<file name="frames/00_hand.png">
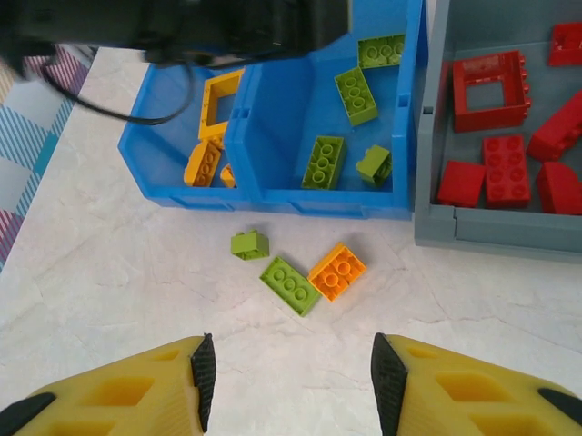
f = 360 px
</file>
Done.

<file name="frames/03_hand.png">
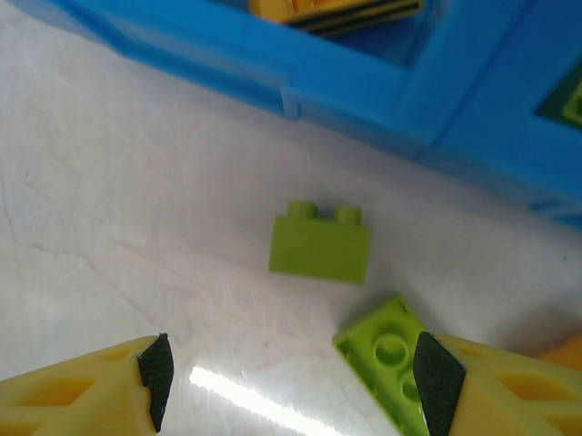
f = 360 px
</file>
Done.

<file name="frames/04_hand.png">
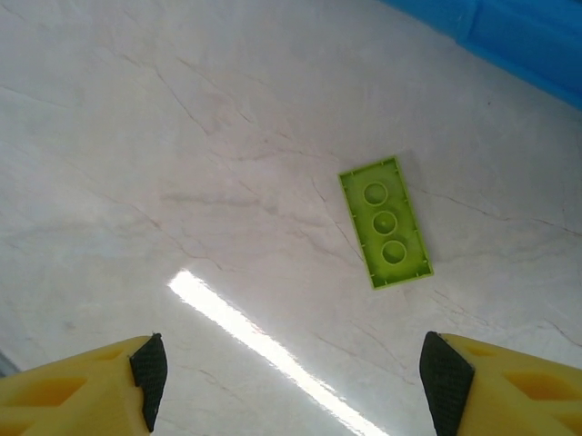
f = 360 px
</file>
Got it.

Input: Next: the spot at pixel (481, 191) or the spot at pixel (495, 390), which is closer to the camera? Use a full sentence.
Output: In this photo, of the spot at pixel (481, 191) and the spot at pixel (495, 390), the one closer to the camera is the spot at pixel (495, 390).
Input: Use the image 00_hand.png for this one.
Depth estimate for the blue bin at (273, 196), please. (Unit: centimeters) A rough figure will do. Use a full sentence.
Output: The distance between the lens and the blue bin at (273, 196) is 36 cm.
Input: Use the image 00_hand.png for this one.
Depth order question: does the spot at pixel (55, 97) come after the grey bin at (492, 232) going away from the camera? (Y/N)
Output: Y
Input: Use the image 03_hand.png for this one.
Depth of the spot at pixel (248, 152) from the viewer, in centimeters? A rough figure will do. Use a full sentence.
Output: Measured from the camera, the spot at pixel (248, 152) is 15 cm away.
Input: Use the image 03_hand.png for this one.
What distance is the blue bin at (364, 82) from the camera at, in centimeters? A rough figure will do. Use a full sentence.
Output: Looking through the camera, the blue bin at (364, 82) is about 9 cm away.
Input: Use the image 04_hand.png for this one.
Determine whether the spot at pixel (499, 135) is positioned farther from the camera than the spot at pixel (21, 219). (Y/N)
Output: N
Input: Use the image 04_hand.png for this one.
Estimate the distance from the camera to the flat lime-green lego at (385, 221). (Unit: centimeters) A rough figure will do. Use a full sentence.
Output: Seen from the camera, the flat lime-green lego at (385, 221) lies at a depth of 19 cm.
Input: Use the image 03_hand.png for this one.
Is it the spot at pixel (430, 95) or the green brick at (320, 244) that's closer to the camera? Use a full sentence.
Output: The nearer to the camera, of the spot at pixel (430, 95) and the green brick at (320, 244), is the spot at pixel (430, 95).
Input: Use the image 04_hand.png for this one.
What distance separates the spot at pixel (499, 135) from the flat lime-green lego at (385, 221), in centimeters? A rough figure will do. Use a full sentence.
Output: The 3D distance between the spot at pixel (499, 135) and the flat lime-green lego at (385, 221) comes to 7 cm.
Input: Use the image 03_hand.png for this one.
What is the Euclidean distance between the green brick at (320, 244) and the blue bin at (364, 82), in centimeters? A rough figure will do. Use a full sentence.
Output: The estimated distance from the blue bin at (364, 82) to the green brick at (320, 244) is 5 cm.
